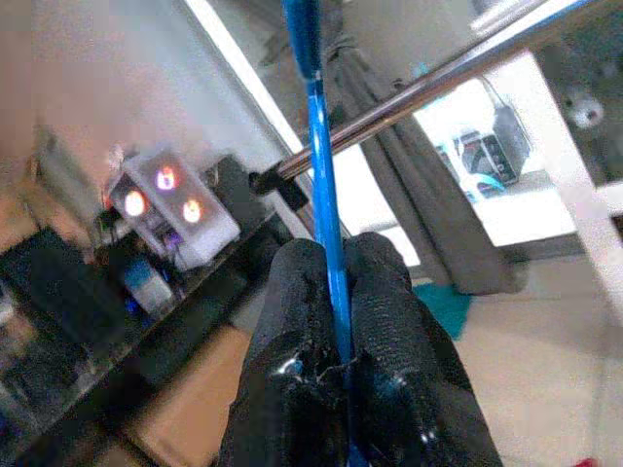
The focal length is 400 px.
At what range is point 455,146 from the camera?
1.214 meters

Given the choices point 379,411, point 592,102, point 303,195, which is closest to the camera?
point 379,411

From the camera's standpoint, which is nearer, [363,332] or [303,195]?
[363,332]

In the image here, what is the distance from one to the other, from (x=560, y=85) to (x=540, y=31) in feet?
2.013

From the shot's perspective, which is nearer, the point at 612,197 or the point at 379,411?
the point at 379,411

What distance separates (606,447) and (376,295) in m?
1.043

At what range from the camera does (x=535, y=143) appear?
0.748 metres

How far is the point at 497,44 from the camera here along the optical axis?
211mm

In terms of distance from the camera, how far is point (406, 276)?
0.273 feet

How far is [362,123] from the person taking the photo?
29.5 cm

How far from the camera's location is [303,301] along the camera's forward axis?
0.069 meters

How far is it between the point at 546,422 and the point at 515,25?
0.984 meters

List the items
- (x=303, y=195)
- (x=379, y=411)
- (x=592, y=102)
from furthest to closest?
(x=592, y=102) → (x=303, y=195) → (x=379, y=411)

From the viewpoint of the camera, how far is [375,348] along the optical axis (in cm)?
6.1

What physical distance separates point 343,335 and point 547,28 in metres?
0.209

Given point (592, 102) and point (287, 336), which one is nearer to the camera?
point (287, 336)

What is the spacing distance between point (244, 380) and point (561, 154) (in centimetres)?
84.2

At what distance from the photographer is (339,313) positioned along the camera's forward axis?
7.0 cm

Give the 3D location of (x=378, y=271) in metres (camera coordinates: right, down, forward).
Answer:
(0.013, 0.009, 0.077)

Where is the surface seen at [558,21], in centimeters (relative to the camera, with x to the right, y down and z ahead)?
(12.2, -10.1, 19.3)

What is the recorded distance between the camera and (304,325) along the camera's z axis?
0.212 ft

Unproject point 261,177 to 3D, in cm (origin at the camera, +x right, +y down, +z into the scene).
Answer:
(-5.4, -5.0, 41.5)
